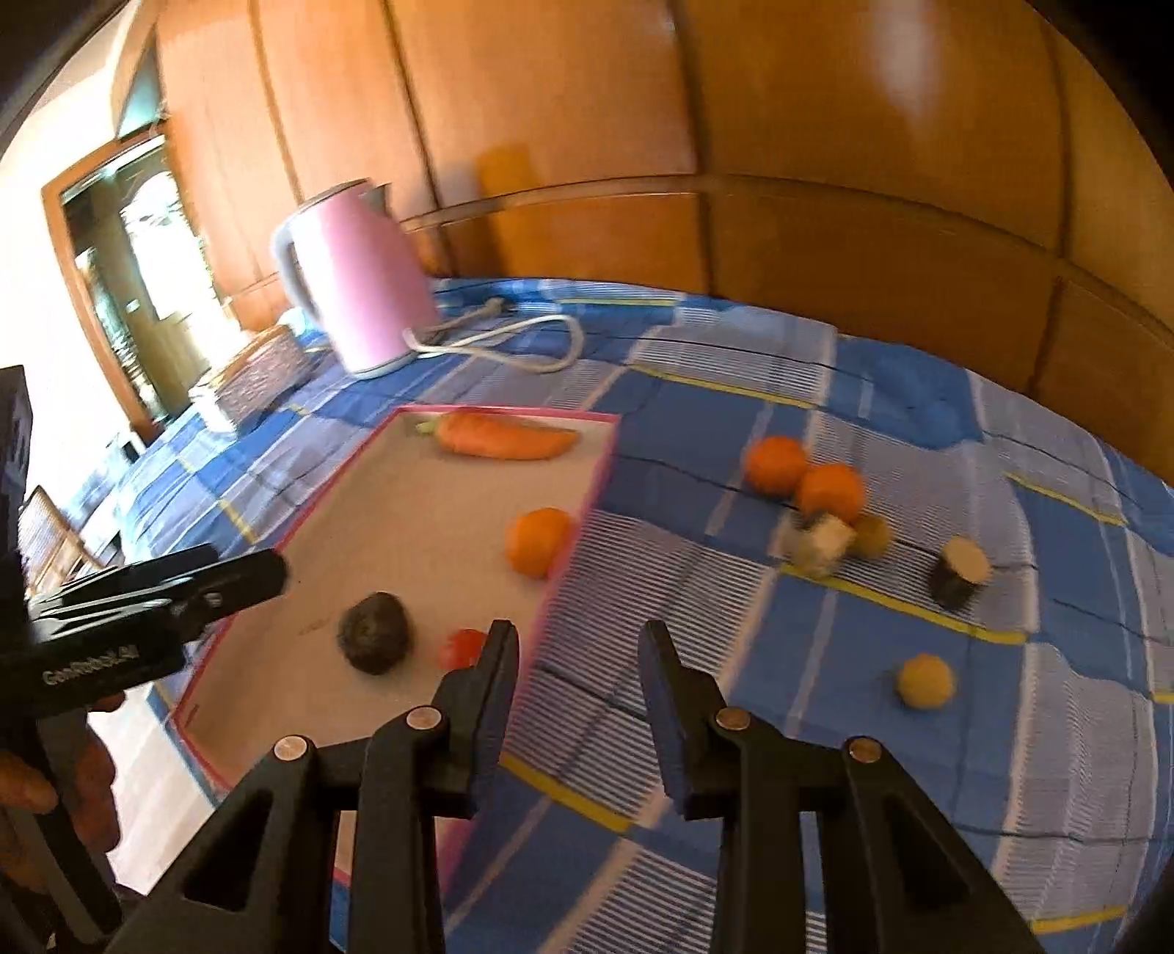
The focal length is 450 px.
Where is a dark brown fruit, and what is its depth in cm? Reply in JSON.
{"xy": [373, 630], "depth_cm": 20.5}
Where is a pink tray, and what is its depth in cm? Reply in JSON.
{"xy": [409, 518], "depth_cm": 29.3}
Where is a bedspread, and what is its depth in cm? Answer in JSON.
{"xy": [674, 544], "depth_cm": 25.1}
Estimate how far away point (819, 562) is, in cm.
20.7
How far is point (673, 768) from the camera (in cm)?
7.1
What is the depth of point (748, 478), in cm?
27.9
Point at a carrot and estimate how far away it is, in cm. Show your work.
Location: (462, 432)
Edges: (434, 429), (575, 444)
Size in the image = sqrt((575 - 434)^2 + (444 - 429)^2) = 142 px
Physical size ≈ 10.4 cm
Distance = focal length * physical size / size in the image = 450 * 10.4 / 142 = 33.0 cm
